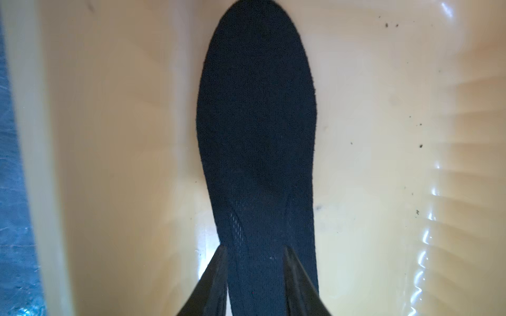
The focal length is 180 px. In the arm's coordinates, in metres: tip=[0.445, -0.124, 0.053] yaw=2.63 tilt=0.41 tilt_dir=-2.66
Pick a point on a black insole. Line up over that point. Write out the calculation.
Black insole: pixel (257, 101)
Where the gripper would land: (249, 233)
Error right in the image ~ 0.006 m
Error up in the image ~ 0.080 m
Image right, in the arm's axes = (cos(yaw), sin(yaw)) = (cos(2.63), sin(2.63)) = (-0.872, 0.490)
Image up, in the arm's axes = (-sin(yaw), cos(yaw)) = (-0.490, -0.872)
Move = error right * image right + error up * image up = 0.006 * (-0.872, 0.490) + 0.080 * (-0.490, -0.872) = (-0.044, -0.067) m
Goal = tip + move = (0.445, -0.124) + (-0.044, -0.067) = (0.401, -0.191) m
Distance to move = sqrt((-0.044)**2 + (-0.067)**2) = 0.080 m
Lined up before moving (within 0.02 m)? 0.080 >= 0.02, so no
